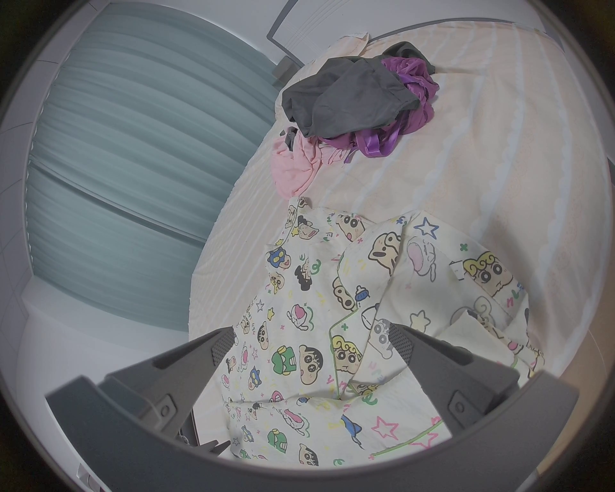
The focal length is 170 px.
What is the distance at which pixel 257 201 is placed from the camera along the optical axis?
57.3cm

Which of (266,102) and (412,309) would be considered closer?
(412,309)

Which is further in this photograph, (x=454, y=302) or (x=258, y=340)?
(x=258, y=340)

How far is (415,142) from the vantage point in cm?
19.3

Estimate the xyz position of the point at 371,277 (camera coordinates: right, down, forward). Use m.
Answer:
(0.071, 0.035, 0.174)

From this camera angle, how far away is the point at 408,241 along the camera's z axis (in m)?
0.162

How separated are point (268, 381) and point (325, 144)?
1.670 feet

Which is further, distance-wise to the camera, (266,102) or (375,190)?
(266,102)

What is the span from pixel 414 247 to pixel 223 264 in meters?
0.681

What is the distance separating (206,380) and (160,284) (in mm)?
2103

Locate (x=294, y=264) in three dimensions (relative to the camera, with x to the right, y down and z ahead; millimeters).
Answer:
(-22, 32, 290)

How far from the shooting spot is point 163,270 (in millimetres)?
1381

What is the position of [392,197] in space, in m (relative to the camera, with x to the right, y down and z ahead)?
(0.113, -0.064, 0.200)

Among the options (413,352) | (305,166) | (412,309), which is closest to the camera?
(413,352)

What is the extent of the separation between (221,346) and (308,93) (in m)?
0.400

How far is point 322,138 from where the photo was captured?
12.22 inches

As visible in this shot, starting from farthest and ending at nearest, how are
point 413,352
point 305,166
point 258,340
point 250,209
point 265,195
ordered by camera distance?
point 250,209
point 265,195
point 305,166
point 258,340
point 413,352

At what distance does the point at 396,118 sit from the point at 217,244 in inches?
37.28

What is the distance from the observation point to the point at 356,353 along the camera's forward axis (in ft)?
0.537

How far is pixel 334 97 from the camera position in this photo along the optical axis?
0.677 ft

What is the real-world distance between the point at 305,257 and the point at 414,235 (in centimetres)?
16.4

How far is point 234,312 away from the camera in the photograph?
0.427m

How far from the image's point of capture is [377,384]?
0.133 meters
